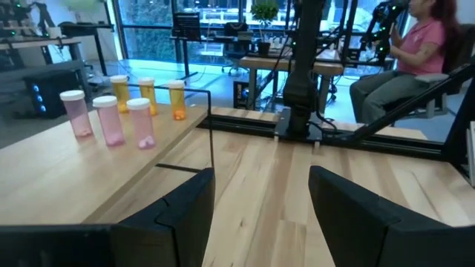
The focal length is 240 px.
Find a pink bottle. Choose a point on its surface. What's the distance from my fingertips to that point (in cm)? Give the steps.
Where the fingertips would meet: pixel (262, 177), depth ≈ 11.0 cm
Pink bottle: pixel (105, 103), depth ≈ 29.7 cm
Forward = object depth - fingertip depth = 29.7 - 11.0 = 18.7 cm
Right of the fingertips ≈ -17.8 cm
Down from the fingertips ≈ -5.9 cm
Distance = √(forward² + right² + down²) = √(18.7² + (-17.8)² + (-5.9)²) = 26.5 cm
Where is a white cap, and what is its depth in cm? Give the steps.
Pixel: (75, 95)
Edges: (59, 95), (84, 95)
Size in the image = 84 - 59 = 25 px
True size ≈ 3.5 cm
Distance from the camera = focal length · true size / size in the image = 240 · 3.5 / 25 = 33.6 cm
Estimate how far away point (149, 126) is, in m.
0.31
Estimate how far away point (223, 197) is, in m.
0.45
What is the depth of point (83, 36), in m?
3.46
